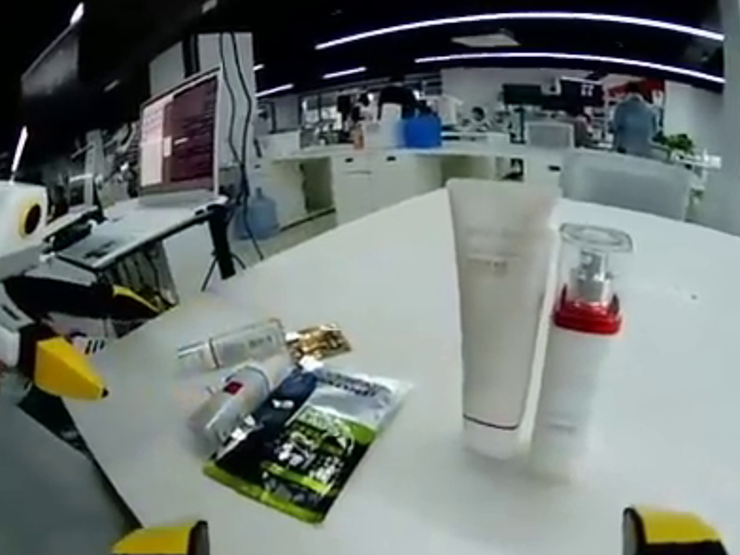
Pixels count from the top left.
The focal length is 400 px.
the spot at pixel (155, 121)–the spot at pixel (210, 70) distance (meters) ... 0.22
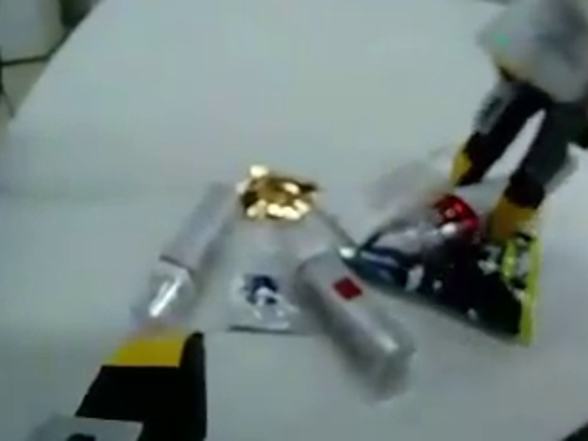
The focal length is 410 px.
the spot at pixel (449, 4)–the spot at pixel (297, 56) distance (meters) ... 0.68
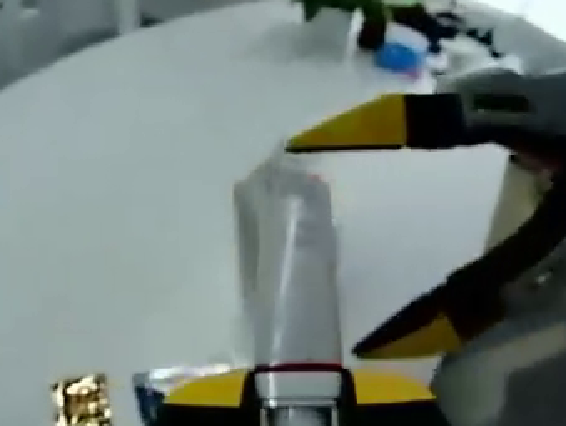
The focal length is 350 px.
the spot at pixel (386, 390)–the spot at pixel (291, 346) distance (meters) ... 0.03
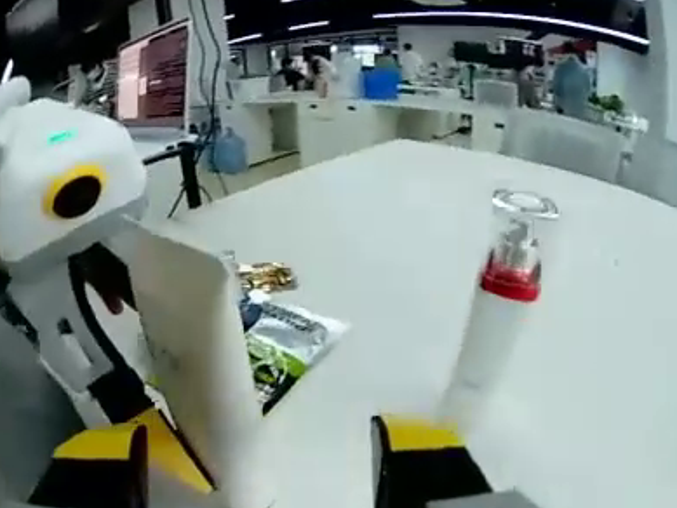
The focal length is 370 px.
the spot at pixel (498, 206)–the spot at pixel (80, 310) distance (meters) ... 0.21
